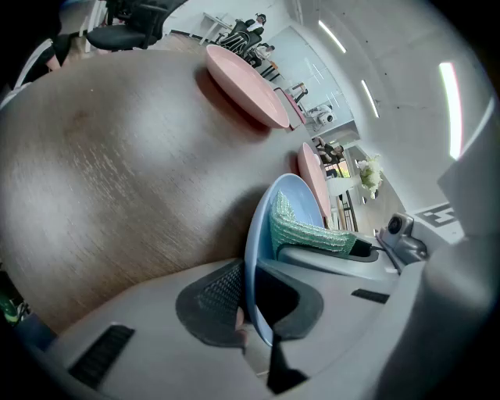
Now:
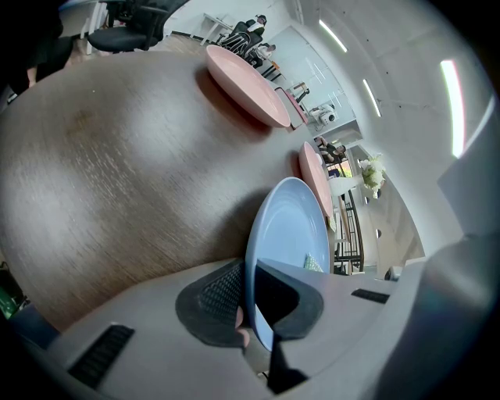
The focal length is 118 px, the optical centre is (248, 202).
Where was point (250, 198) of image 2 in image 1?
[249, 198]
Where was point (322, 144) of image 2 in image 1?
[320, 144]
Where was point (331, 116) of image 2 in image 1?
[329, 116]
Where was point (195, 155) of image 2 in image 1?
[195, 156]
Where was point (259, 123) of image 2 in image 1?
[258, 124]
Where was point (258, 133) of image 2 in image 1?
[258, 133]
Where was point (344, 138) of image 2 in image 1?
[341, 139]
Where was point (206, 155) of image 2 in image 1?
[206, 156]
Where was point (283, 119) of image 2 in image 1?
[282, 120]
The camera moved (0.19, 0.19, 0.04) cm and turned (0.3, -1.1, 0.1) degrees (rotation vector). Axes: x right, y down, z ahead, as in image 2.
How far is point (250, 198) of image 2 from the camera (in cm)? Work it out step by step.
Same point in image 1: (249, 198)
Lens distortion: small
Without the rotation = (249, 198) rotated by (-0.3, 1.1, -0.1) degrees = (251, 199)
Parallax in x = 251 - 250 = 1 px, too small to triangulate
Depth ~ 13.8 cm
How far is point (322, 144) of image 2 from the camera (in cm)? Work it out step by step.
Same point in image 1: (320, 144)
Lens distortion: too large to triangulate
Depth ~ 254.6 cm
